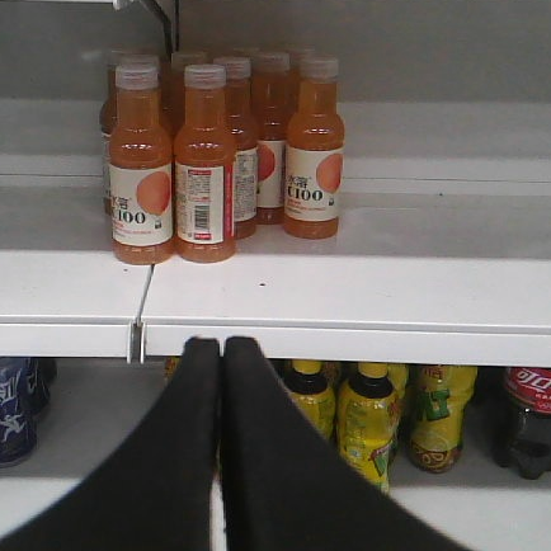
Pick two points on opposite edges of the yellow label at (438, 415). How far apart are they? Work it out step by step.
Real size ≈ 5.7 cm
Endpoints: (412, 410), (461, 420)
Size in pixels = √((461 − 412)² + (420 − 410)²) = 50 px
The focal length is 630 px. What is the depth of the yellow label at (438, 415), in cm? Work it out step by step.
Depth = focal length × real size / size in pixels = 630 × 5.7 / 50 = 71.8 cm
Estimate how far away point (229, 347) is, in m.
0.11
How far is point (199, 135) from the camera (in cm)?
61.4
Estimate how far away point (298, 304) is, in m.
0.58
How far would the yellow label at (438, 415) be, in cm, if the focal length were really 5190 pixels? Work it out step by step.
Depth = focal length × real size / size in pixels = 5190 × 5.7 / 50 = 591.7 cm
